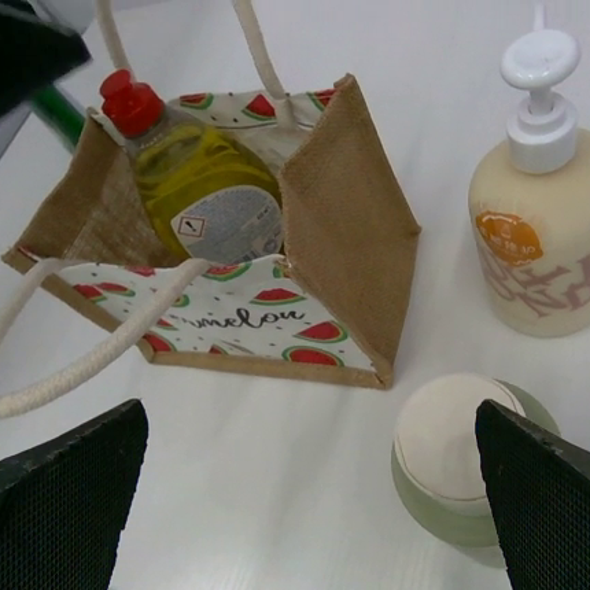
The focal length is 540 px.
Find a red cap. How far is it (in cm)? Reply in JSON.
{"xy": [132, 103], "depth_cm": 29.4}
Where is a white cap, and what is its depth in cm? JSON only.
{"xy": [437, 446], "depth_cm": 19.1}
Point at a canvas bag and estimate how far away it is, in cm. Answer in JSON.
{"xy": [339, 314], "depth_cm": 29.3}
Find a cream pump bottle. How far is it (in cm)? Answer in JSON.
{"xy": [549, 191], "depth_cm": 25.0}
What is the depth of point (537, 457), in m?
0.11
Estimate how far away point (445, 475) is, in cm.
18.7
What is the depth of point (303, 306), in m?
0.30
